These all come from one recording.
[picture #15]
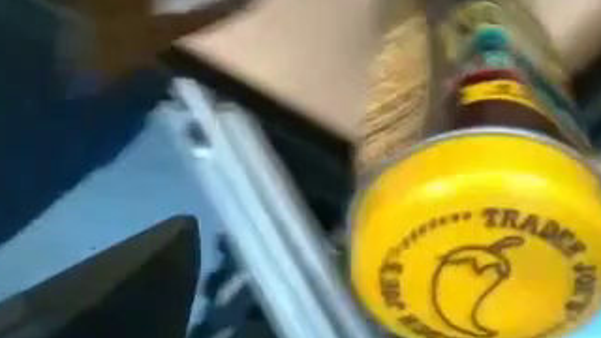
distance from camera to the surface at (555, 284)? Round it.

About 10 cm.

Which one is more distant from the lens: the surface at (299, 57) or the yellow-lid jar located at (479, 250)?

The surface at (299, 57).

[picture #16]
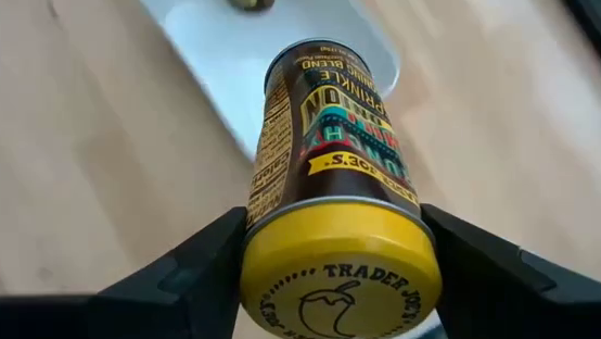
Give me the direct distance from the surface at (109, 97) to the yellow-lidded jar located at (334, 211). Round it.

About 31 cm.

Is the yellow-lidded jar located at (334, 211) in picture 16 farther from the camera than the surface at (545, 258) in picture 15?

No.

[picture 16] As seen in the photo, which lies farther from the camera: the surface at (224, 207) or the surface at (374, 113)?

The surface at (224, 207).

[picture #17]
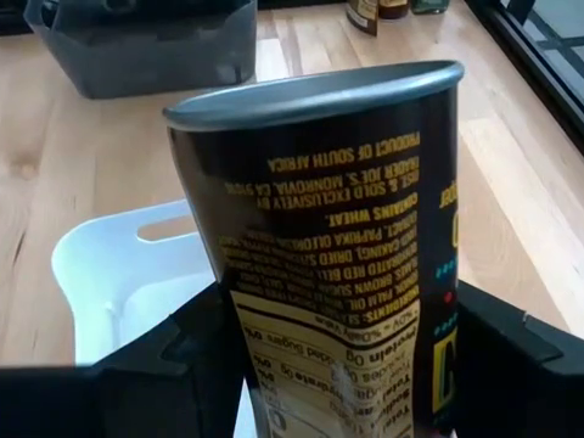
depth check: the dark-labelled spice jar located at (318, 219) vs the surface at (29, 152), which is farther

The surface at (29, 152).

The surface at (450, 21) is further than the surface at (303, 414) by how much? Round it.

About 39 cm.

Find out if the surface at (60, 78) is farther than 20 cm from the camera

Yes.

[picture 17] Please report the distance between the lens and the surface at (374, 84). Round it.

About 5 cm.

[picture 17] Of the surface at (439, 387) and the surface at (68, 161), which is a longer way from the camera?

The surface at (68, 161).

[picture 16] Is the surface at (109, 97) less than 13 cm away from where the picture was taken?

No.

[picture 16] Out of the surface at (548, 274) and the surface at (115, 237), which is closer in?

The surface at (548, 274).

